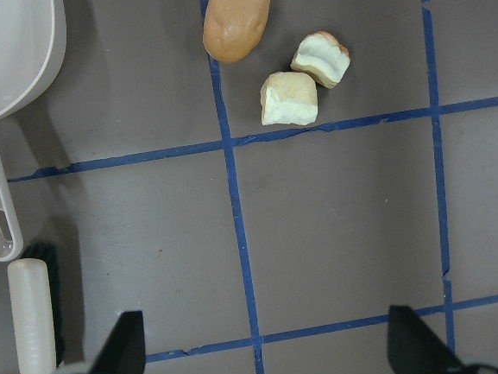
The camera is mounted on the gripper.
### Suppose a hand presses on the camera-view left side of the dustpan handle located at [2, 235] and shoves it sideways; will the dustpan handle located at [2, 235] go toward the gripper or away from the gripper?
Toward the gripper.

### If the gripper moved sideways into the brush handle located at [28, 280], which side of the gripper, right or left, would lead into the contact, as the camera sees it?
Left.

